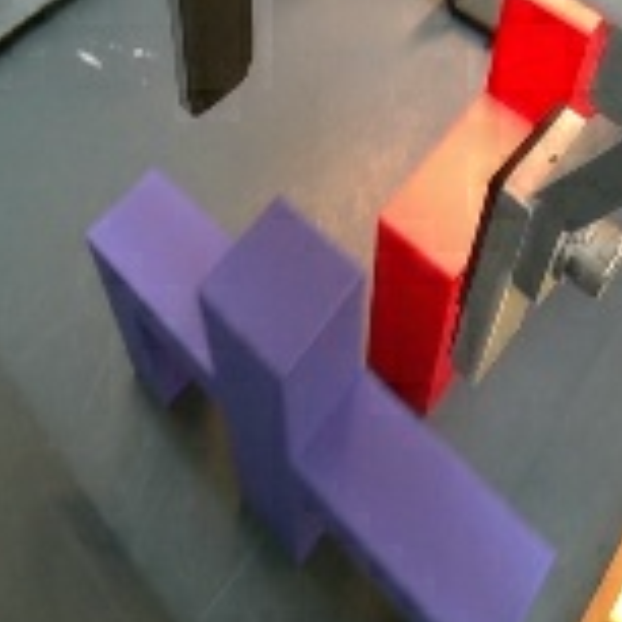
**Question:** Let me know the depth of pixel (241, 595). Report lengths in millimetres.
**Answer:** 222 mm

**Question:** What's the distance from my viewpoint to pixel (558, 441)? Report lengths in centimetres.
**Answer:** 24.7 cm

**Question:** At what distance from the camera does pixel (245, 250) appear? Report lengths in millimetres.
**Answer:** 161 mm

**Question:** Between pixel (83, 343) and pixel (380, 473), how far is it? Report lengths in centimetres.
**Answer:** 15.5 cm

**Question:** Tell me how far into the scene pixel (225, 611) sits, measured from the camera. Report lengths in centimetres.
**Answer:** 22.0 cm

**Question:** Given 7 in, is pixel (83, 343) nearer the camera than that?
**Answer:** No

